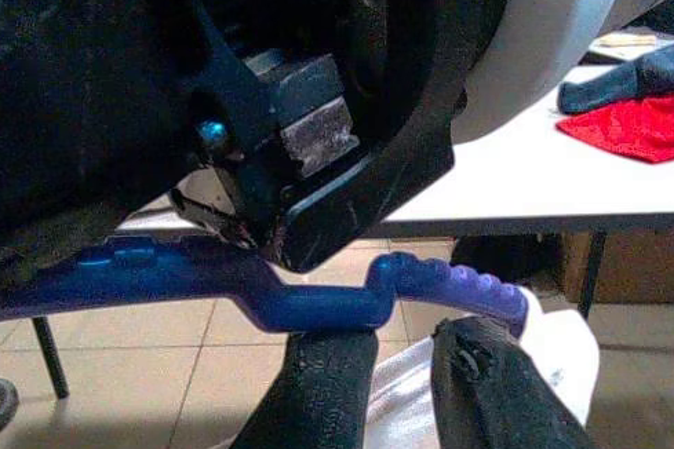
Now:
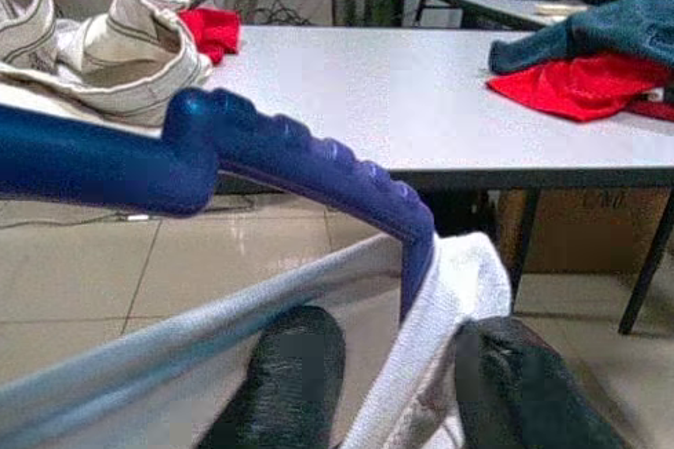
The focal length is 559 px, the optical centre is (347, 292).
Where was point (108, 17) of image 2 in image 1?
hidden
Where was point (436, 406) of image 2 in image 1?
out of view
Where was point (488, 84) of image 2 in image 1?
[557, 125]
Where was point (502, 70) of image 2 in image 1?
[571, 111]
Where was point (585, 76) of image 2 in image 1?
[657, 116]
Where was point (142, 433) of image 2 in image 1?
out of view
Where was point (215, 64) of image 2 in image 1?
hidden
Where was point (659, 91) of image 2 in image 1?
out of view
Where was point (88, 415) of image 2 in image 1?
out of view
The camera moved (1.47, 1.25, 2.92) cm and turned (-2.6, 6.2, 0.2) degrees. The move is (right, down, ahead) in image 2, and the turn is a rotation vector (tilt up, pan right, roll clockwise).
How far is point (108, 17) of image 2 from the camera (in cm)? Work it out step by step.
In image 1: hidden, so can't triangulate
Depth by eye ≈ 41.9 cm
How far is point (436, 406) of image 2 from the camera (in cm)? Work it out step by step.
In image 1: out of view, so can't triangulate
Depth by eye ≈ 10.2 cm
